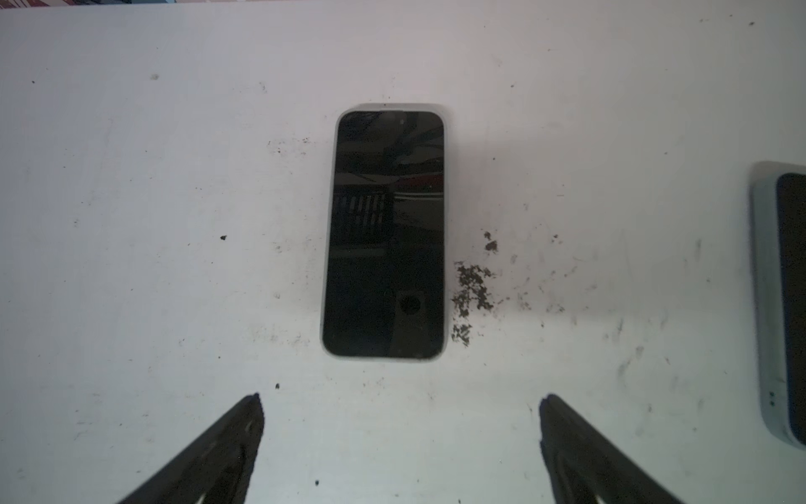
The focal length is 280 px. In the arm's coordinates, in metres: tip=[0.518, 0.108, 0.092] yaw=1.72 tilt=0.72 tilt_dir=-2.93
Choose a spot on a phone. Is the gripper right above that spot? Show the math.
Phone: at (384, 287)
Where the gripper would land: (406, 371)
Error right in the image ≈ -0.012 m
Error up in the image ≈ 0.045 m
Image right, in the arm's axes = (cos(yaw), sin(yaw)) = (cos(1.72), sin(1.72)) = (-0.149, 0.989)
Image up, in the arm's axes = (-sin(yaw), cos(yaw)) = (-0.989, -0.149)
Move = error right × image right + error up × image up = -0.012 × (-0.149, 0.989) + 0.045 × (-0.989, -0.149) = (-0.043, -0.019) m
New position = tip + move = (0.518, 0.108) + (-0.043, -0.019) = (0.475, 0.089) m
Distance to move = √((-0.043)² + (-0.019)²) = 0.047 m
Lined up (within 0.02 m)? 0.047 ≥ 0.02, so no
